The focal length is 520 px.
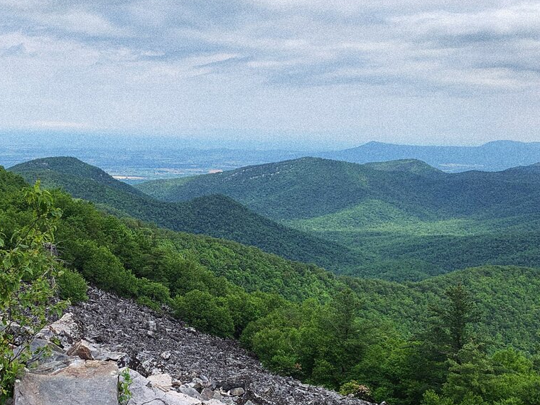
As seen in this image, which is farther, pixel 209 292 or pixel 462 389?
pixel 209 292

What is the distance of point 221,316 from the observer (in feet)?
121

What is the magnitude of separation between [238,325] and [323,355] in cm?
827

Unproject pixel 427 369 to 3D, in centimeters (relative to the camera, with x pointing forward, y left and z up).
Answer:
(3240, -959, -1033)

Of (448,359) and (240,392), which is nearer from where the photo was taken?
(240,392)

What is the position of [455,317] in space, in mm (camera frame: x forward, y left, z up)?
(33457, -11475, -7331)

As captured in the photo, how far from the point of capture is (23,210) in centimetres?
3279

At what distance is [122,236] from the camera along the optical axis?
143 feet

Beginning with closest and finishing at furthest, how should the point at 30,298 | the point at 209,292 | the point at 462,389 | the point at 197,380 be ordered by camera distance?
the point at 30,298 < the point at 197,380 < the point at 462,389 < the point at 209,292

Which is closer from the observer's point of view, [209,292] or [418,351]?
[418,351]

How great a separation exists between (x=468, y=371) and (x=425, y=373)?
16.7 ft

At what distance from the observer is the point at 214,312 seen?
1440 inches

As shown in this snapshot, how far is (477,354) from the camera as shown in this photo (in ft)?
92.3

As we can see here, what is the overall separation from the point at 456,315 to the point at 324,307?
1791 centimetres

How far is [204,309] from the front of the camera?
36.1 metres

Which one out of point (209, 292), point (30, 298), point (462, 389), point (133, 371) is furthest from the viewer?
point (209, 292)

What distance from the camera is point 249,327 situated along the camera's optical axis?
39.6 metres

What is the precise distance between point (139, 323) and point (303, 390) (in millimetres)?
9061

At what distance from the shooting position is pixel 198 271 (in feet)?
155

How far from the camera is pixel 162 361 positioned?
1712cm

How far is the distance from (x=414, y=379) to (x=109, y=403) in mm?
29124

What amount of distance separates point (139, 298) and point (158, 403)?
85.1 ft

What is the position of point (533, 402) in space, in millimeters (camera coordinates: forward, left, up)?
(22956, -11207, -8631)
